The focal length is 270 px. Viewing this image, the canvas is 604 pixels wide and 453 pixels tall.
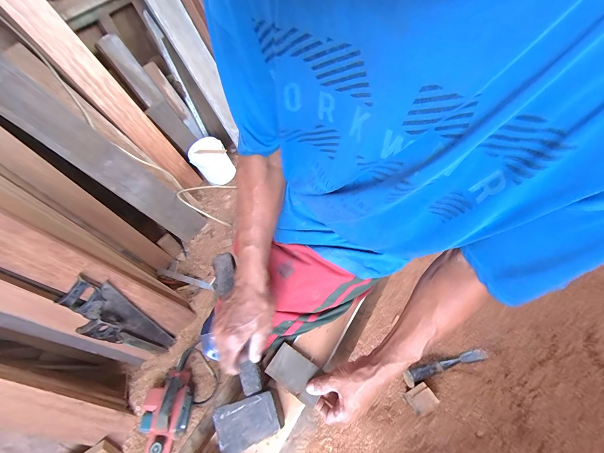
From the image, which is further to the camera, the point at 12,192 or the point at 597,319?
the point at 12,192

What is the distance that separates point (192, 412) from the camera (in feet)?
3.081

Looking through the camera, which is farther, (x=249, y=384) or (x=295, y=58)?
(x=249, y=384)

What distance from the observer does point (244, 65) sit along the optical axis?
279 millimetres

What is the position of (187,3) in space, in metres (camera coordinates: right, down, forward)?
(-0.549, -1.064, 1.281)

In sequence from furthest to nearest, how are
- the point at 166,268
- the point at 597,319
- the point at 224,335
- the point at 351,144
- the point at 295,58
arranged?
the point at 166,268
the point at 597,319
the point at 224,335
the point at 351,144
the point at 295,58

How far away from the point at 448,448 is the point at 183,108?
1.857 meters

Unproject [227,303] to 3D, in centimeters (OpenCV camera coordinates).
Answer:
(-11.6, 11.8, 41.4)

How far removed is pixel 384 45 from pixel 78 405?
113.1cm

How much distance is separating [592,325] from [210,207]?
1.407 metres

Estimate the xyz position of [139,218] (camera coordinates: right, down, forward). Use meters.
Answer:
(-0.753, -0.038, 1.244)

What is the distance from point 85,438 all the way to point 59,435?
7.1cm

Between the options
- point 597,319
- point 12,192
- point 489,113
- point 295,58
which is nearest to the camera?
point 489,113

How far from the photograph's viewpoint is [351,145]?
27.2cm

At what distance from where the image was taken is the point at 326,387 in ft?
1.410

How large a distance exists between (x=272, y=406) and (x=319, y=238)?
10.92 inches

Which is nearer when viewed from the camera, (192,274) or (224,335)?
(224,335)

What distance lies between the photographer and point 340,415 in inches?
16.37

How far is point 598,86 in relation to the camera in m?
0.150

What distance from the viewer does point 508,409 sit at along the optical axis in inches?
24.18

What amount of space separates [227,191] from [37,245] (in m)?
0.883

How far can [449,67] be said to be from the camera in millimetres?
175

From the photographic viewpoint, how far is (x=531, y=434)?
1.866 feet
